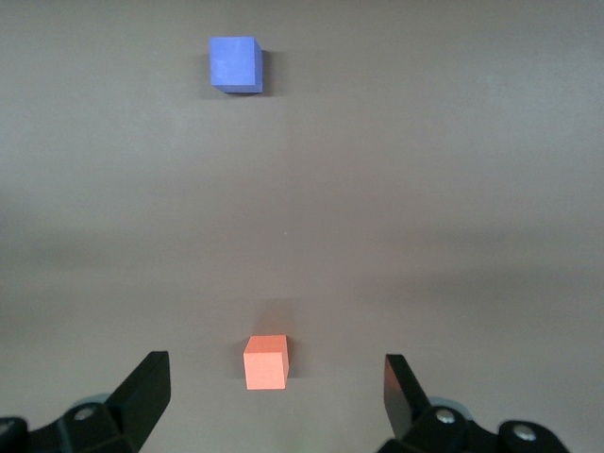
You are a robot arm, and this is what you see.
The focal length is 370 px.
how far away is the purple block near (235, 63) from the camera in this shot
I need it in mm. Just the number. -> 479
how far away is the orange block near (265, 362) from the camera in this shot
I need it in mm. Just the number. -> 566
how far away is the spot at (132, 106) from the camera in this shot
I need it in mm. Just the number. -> 556
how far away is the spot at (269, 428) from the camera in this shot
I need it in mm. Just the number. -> 655
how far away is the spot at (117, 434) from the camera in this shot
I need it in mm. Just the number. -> 108
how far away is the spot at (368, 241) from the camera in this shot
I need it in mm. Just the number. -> 579
